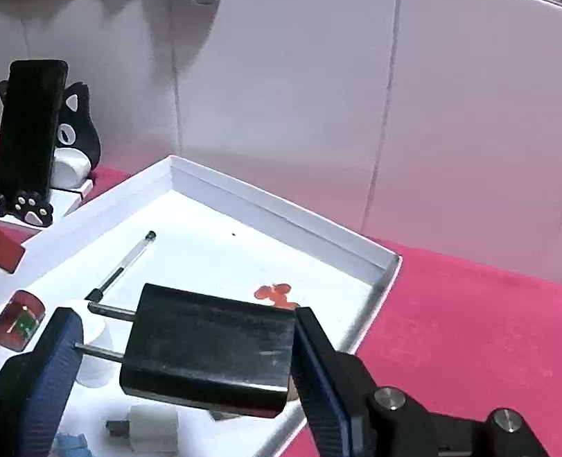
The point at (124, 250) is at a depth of 0.366 meters.
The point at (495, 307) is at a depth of 0.349 meters.
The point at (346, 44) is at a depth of 0.318 meters.
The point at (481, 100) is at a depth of 0.310 meters.
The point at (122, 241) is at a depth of 0.374 meters.
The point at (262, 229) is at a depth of 0.400 meters.
